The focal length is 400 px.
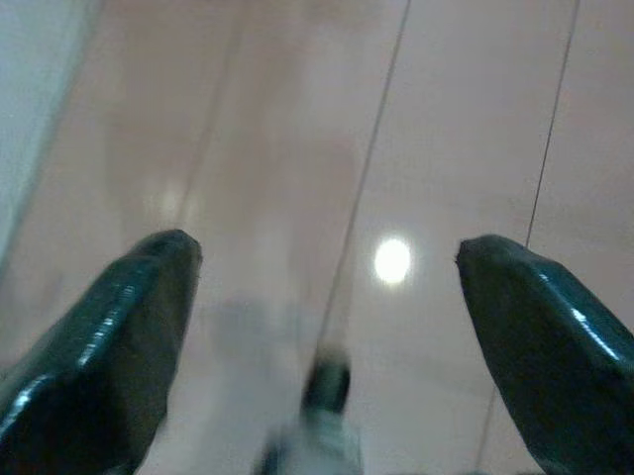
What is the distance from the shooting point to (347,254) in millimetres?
637

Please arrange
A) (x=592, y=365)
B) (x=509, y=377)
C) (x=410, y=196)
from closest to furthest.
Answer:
(x=592, y=365), (x=509, y=377), (x=410, y=196)

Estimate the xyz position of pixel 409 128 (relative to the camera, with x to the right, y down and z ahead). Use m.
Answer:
(0.149, -0.172, 0.665)

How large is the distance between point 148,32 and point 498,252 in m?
0.85

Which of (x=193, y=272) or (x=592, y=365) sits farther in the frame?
(x=193, y=272)

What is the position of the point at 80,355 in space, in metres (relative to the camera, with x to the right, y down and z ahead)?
(-0.034, 0.018, 0.057)

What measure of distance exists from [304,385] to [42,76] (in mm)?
702

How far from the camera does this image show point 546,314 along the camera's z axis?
0.224ft

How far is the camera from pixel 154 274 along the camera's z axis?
73 mm

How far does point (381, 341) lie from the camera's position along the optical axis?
60.4 cm

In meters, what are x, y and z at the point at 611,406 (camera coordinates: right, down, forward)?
(0.043, 0.025, 0.059)

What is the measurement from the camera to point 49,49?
72.0 cm

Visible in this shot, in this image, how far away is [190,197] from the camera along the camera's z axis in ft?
2.23

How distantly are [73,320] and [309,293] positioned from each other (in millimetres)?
571

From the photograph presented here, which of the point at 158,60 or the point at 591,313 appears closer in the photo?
the point at 591,313

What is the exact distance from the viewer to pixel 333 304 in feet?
2.03

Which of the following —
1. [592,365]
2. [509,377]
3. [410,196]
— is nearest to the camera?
[592,365]

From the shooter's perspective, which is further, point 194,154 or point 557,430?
point 194,154

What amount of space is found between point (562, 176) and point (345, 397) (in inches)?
18.99

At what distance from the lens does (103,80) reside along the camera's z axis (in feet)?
2.40

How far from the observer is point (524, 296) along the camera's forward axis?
74mm

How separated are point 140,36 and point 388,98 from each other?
479 millimetres

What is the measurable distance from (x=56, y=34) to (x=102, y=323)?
2.889ft
